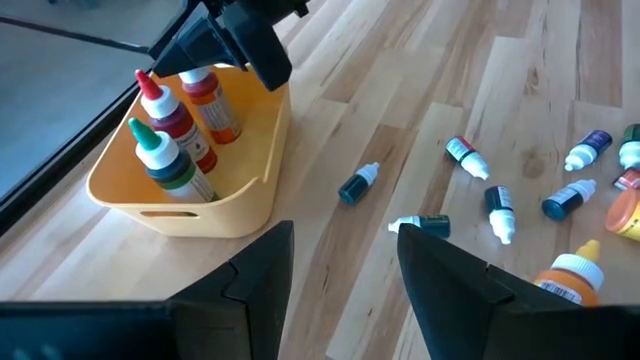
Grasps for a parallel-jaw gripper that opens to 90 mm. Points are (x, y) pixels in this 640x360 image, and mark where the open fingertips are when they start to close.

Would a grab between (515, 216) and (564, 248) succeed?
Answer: No

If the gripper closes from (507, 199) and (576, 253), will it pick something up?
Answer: No

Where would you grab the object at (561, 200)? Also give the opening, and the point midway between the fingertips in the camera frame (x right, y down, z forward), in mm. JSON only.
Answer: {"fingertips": [[546, 185], [591, 217]], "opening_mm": 40, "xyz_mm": [208, 14, 272]}

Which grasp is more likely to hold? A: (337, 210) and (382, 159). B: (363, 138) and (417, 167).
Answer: A

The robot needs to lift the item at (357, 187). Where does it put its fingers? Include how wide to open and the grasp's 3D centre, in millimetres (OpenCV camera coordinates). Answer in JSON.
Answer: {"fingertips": [[346, 174], [378, 195]], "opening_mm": 39, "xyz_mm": [38, 1, 311]}

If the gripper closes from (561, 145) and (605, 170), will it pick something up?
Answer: Yes

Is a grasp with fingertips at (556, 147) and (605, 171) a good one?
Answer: Yes

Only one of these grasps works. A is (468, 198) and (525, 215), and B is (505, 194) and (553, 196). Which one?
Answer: A

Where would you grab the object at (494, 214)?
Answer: [[473, 218], [523, 220]]

